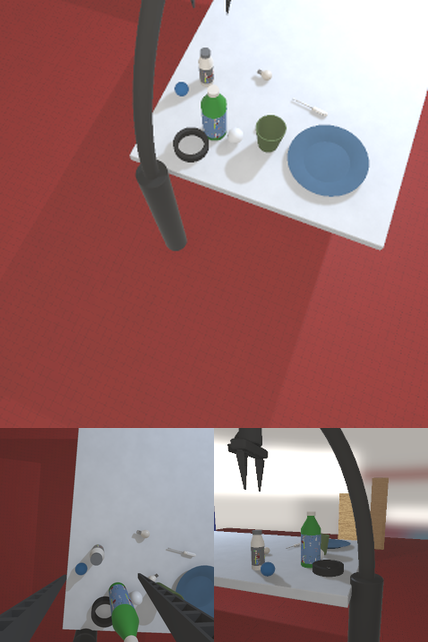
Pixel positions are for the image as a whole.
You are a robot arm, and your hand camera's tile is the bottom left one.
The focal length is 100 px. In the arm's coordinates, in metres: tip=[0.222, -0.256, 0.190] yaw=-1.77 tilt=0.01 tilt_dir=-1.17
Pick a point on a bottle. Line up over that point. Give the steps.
Bottle: at (96, 556)
Going straight down, the gripper lands at: (102, 545)
Gap right in the image: about -0.013 m
Gap up in the image: about -0.009 m
Image right, in the arm's axes = (cos(yaw), sin(yaw)) = (cos(-1.77), sin(-1.77)) = (-0.198, -0.980)
Image up, in the arm's axes = (-sin(yaw), cos(yaw)) = (0.980, -0.198)
Move = gap right * image right + gap up * image up = -0.013 * (-0.198, -0.980) + (-0.009) * (0.980, -0.198) = (-0.006, 0.015) m
Target = tip + move = (0.222, -0.256) + (-0.006, 0.015) = (0.216, -0.241) m
Distance to move = sqrt((-0.006)^2 + 0.015^2) = 0.016 m
Lined up before the move (within 0.02 m)? 0.016 < 0.02, so yes
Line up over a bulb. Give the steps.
Bulb: at (143, 533)
Going straight down, the gripper lands at: (102, 545)
Gap right in the image: about 0.149 m
Gap up in the image: about 0.043 m
Image right, in the arm's axes = (cos(yaw), sin(yaw)) = (cos(-1.77), sin(-1.77)) = (-0.198, -0.980)
Image up, in the arm's axes = (-sin(yaw), cos(yaw)) = (0.980, -0.198)
Move = gap right * image right + gap up * image up = 0.149 * (-0.198, -0.980) + 0.043 * (0.980, -0.198) = (0.013, -0.155) m
Target = tip + move = (0.222, -0.256) + (0.013, -0.155) = (0.235, -0.411) m
Distance to move = sqrt(0.013^2 + (-0.155)^2) = 0.156 m
Lined up before the move (within 0.02 m)? 0.156 >= 0.02, so no
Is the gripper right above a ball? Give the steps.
Ball: at (81, 568)
Going straight down, the gripper lands at: (102, 545)
Gap right in the image: about -0.070 m
Gap up in the image: about -0.073 m
Image right, in the arm's axes = (cos(yaw), sin(yaw)) = (cos(-1.77), sin(-1.77)) = (-0.198, -0.980)
Image up, in the arm's axes = (-sin(yaw), cos(yaw)) = (0.980, -0.198)
Move = gap right * image right + gap up * image up = -0.070 * (-0.198, -0.980) + (-0.073) * (0.980, -0.198) = (-0.058, 0.083) m
Target = tip + move = (0.222, -0.256) + (-0.058, 0.083) = (0.164, -0.173) m
Distance to move = sqrt((-0.058)^2 + 0.083^2) = 0.101 m
Lined up (within 0.02 m)? 0.101 >= 0.02, so no
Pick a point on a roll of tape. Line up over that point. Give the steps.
Roll of tape: at (98, 619)
Going straight down, the gripper lands at: (102, 545)
Gap right in the image: about -0.016 m
Gap up in the image: about -0.278 m
Image right, in the arm's axes = (cos(yaw), sin(yaw)) = (cos(-1.77), sin(-1.77)) = (-0.198, -0.980)
Image up, in the arm's axes = (-sin(yaw), cos(yaw)) = (0.980, -0.198)
Move = gap right * image right + gap up * image up = -0.016 * (-0.198, -0.980) + (-0.278) * (0.980, -0.198) = (-0.269, 0.071) m
Target = tip + move = (0.222, -0.256) + (-0.269, 0.071) = (-0.047, -0.185) m
Distance to move = sqrt((-0.269)^2 + 0.071^2) = 0.278 m
Lined up before the move (within 0.02 m)? 0.278 >= 0.02, so no
